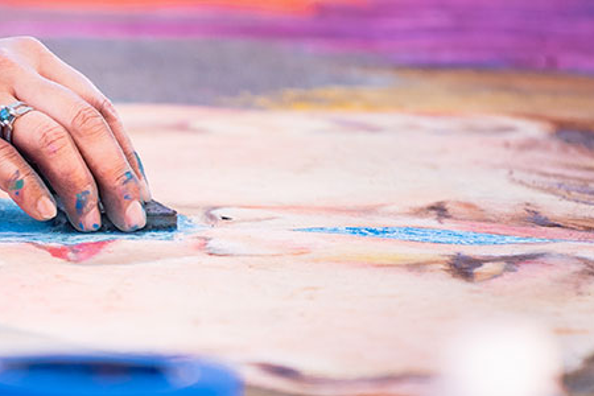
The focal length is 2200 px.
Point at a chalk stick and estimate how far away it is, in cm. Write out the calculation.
Position in the image: (152, 219)
Opposite edges: (48, 222), (178, 217)
Span in pixels = sqrt((178 - 48)^2 + (222 - 217)^2) = 130 px
Real span: about 7.0 cm
Depth = focal length * real span / span in pixels = 2200 * 7.0 / 130 = 118.5 cm
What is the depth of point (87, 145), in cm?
116.3
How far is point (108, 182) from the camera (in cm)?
116.5
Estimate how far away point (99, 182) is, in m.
1.173
